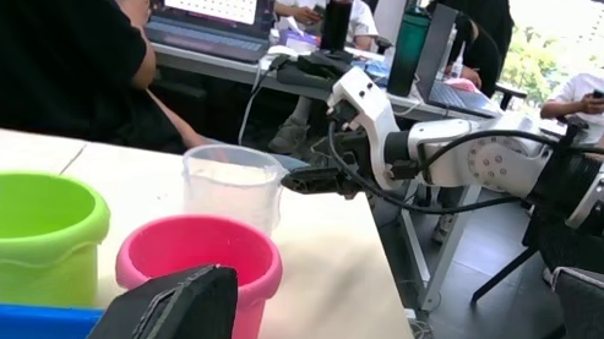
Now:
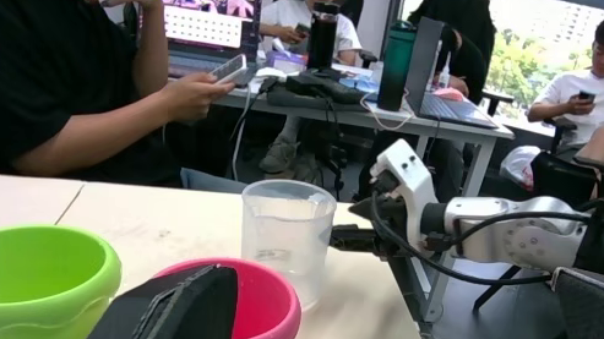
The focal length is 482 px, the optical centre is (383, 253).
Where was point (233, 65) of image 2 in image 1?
[245, 41]
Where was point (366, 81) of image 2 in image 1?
[378, 65]
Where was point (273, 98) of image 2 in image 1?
[283, 76]
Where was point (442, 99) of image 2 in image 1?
[453, 89]
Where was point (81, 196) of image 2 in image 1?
[83, 154]
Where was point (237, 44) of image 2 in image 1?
[250, 20]
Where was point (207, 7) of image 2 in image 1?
out of view
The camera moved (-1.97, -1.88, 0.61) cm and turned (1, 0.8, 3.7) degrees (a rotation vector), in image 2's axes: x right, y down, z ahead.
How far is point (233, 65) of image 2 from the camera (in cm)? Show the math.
In image 1: (245, 41)
Lens distortion: small
Without the rotation = (245, 41) rotated by (-1, -0.8, -3.7) degrees = (226, 60)
Shift in x = 226 - 233 = -7 px, too small to triangulate
Estimated depth ~ 95.4 cm
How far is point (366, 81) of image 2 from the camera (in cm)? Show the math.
In image 1: (378, 65)
Lens distortion: small
Without the rotation = (378, 65) rotated by (-1, -0.8, -3.7) degrees = (360, 75)
Shift in x = 360 - 366 = -6 px, too small to triangulate
Estimated depth ~ 132.8 cm
